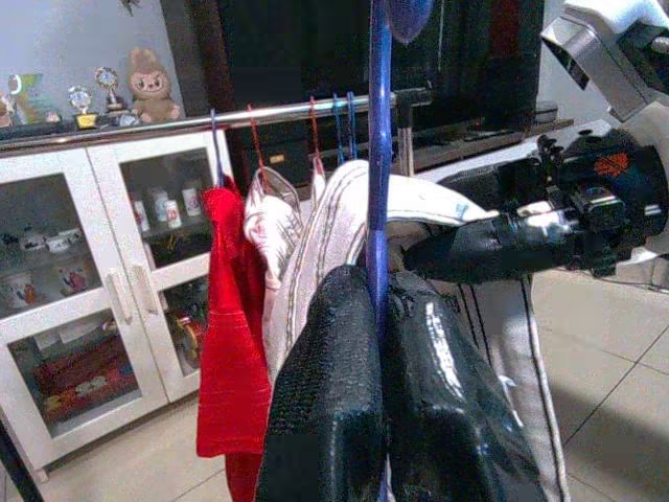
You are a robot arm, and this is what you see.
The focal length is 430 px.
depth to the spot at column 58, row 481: 1.004 m
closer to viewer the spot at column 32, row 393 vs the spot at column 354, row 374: the spot at column 354, row 374
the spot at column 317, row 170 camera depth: 0.593 m
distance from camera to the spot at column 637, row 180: 0.165 m
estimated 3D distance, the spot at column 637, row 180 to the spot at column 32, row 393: 1.203 m
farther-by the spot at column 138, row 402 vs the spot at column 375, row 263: 1.003 m
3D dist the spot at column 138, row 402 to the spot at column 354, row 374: 1.205 m
